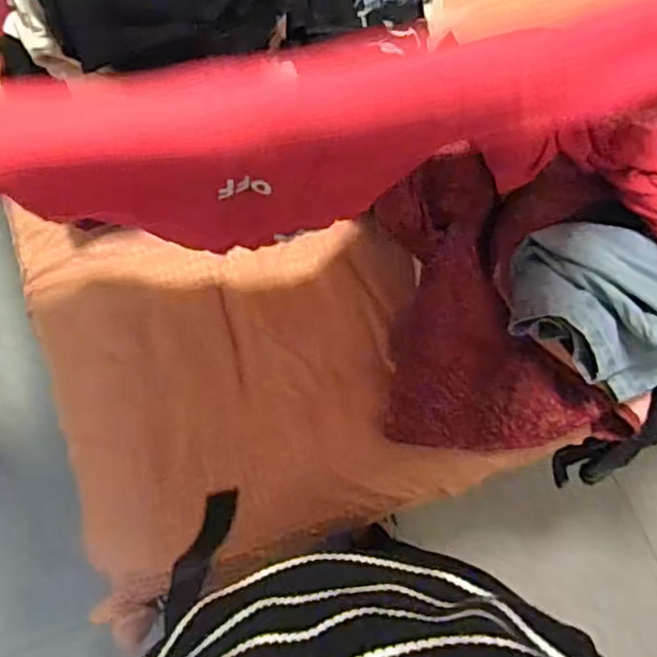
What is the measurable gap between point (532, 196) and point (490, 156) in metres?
0.08

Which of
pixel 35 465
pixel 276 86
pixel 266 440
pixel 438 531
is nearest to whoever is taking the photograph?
pixel 276 86

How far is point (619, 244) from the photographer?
0.87 m

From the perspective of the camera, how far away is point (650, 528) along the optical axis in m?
1.43

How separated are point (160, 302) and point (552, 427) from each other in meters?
0.52

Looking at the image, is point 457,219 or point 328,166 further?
point 457,219

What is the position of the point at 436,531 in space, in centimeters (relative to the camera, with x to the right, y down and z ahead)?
(20.7, 40.3, 141.9)

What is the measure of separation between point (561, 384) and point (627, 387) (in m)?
0.08

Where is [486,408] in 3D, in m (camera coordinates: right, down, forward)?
(0.187, 0.092, 0.847)

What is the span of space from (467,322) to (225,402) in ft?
1.06

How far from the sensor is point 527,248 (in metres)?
0.86

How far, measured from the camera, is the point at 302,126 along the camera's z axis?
2.383ft

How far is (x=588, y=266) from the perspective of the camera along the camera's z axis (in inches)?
31.92

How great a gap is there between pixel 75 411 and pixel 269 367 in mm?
255

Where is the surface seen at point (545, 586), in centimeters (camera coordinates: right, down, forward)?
(41.4, 50.0, 142.7)

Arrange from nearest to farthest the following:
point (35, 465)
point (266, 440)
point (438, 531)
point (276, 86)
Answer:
1. point (276, 86)
2. point (266, 440)
3. point (35, 465)
4. point (438, 531)

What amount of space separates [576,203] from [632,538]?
0.84 metres

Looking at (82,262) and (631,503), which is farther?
(631,503)

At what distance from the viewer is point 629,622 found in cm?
139.7

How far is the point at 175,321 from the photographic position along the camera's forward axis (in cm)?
85.9

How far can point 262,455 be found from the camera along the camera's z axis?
0.82 metres

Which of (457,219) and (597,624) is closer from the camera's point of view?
(457,219)

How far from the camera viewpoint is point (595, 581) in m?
1.42
